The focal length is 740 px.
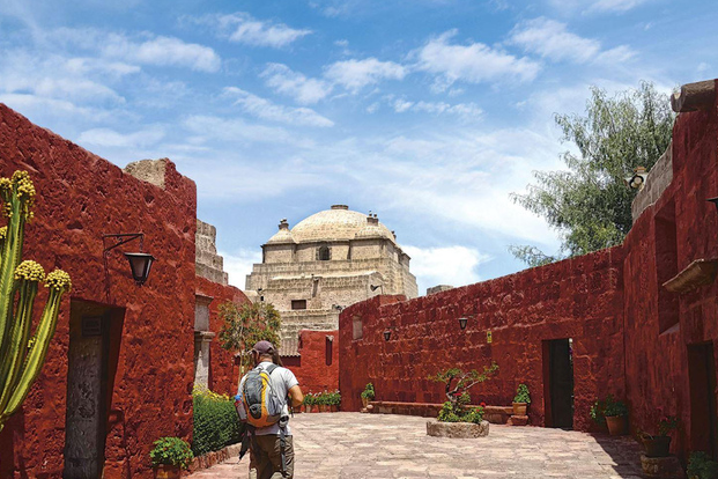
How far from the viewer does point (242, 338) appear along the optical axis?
16528mm

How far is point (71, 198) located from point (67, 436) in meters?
2.59

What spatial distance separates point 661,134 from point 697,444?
17.8 m

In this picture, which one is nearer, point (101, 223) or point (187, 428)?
point (101, 223)

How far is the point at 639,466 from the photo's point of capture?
356 inches

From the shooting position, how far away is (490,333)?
1645 cm

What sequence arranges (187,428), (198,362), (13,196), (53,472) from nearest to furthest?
(13,196), (53,472), (187,428), (198,362)

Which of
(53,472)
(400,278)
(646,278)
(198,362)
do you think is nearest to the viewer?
(53,472)

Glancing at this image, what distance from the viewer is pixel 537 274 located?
50.2 ft

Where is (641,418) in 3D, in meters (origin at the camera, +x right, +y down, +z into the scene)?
(4.26, 2.70, 11.10)

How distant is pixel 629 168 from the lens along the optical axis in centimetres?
2397

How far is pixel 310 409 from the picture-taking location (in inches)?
926

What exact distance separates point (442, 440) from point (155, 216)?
257 inches

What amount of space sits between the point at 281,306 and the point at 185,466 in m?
31.8

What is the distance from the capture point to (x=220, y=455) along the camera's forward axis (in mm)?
10013

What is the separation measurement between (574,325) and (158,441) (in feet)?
29.3

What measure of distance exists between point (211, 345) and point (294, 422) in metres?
2.79

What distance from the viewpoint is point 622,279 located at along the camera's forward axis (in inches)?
524

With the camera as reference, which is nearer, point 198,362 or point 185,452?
point 185,452

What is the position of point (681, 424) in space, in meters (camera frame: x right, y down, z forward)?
(3.67, 2.10, 8.38)

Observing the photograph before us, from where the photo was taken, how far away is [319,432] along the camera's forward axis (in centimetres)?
1434

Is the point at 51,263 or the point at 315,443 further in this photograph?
the point at 315,443

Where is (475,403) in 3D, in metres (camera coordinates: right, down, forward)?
(2.66, 3.73, 16.73)
